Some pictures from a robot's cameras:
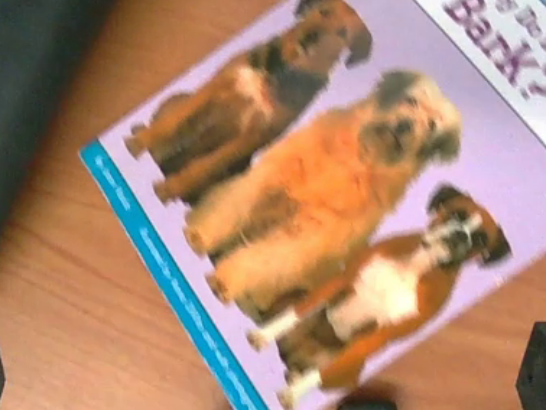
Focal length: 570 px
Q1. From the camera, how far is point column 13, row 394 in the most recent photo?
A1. about 10.3 inches

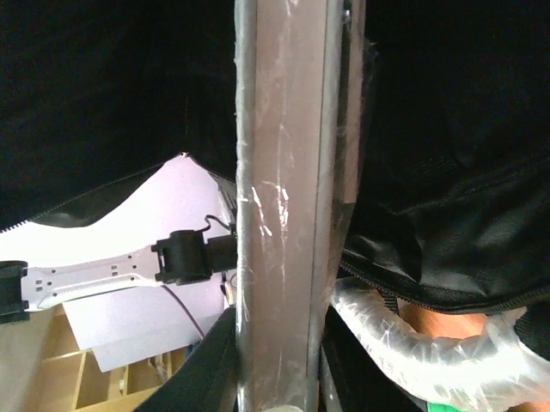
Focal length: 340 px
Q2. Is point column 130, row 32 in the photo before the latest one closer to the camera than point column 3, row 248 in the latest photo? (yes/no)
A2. yes

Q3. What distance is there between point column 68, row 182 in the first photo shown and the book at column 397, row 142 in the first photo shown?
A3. about 6.0 inches

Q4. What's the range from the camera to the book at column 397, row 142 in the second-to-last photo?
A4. about 9.5 inches

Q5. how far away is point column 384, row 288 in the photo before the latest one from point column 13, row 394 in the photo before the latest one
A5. about 6.9 inches

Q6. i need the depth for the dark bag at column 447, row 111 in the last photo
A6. about 5.2 inches

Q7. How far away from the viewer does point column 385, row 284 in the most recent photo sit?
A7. about 6.8 inches

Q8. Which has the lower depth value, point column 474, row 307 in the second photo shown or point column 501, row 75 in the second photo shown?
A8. point column 501, row 75 in the second photo shown

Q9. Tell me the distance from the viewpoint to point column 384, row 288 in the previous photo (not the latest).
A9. about 9.3 inches

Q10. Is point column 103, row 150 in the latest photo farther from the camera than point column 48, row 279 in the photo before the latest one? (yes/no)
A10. no

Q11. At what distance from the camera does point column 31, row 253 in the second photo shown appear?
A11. about 31.0 inches

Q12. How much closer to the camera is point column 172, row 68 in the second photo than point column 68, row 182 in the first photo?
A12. 2.0 inches

